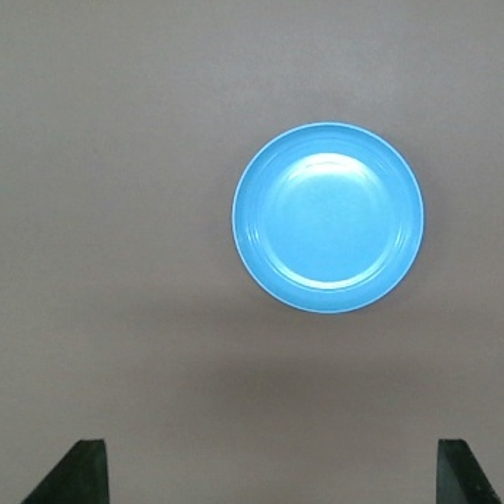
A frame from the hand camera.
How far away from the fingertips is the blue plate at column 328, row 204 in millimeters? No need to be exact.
439
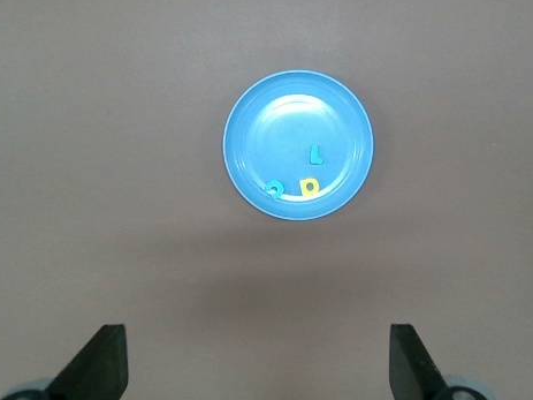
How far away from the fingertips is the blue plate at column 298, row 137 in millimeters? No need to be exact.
449
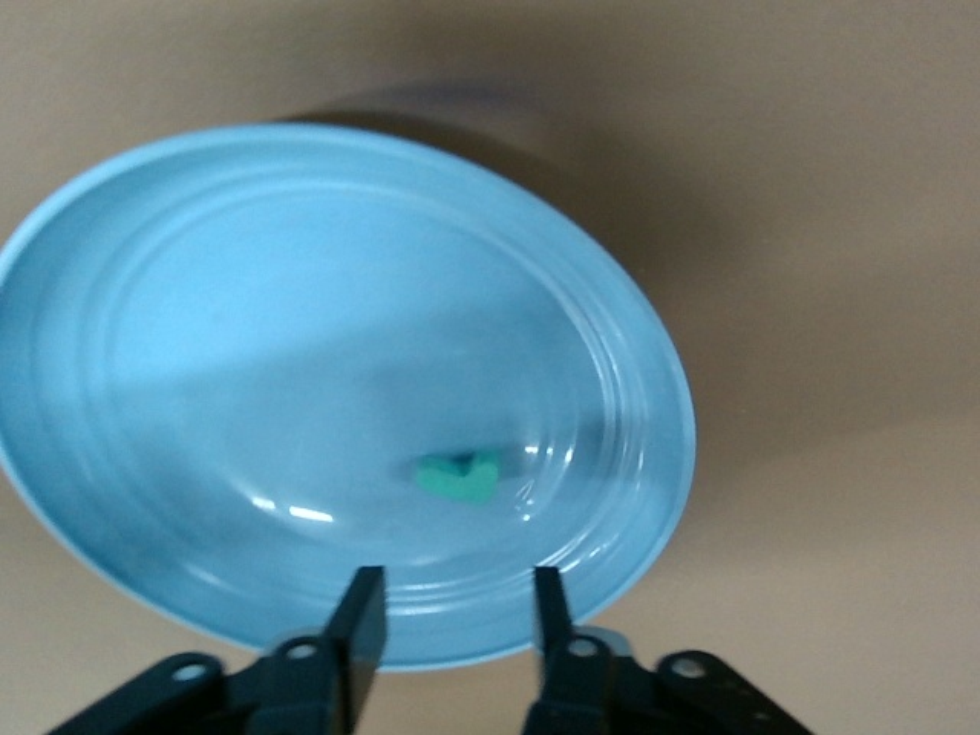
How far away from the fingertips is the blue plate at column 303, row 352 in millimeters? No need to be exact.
81
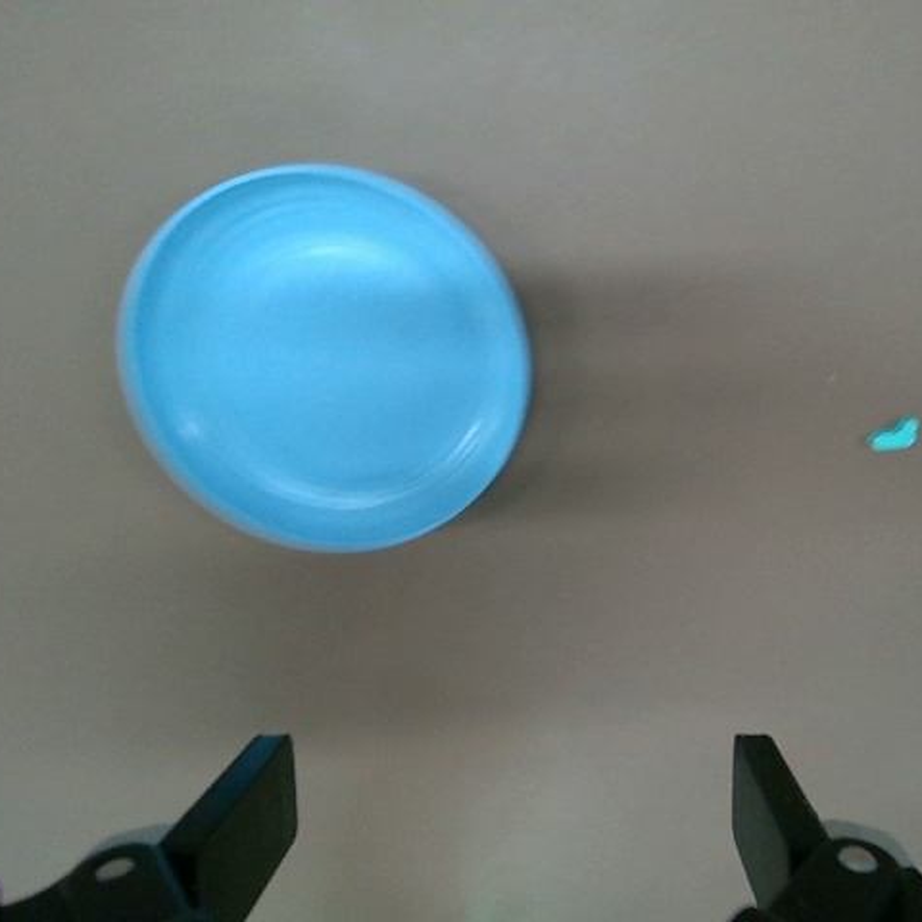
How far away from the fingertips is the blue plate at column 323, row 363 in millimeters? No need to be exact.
276
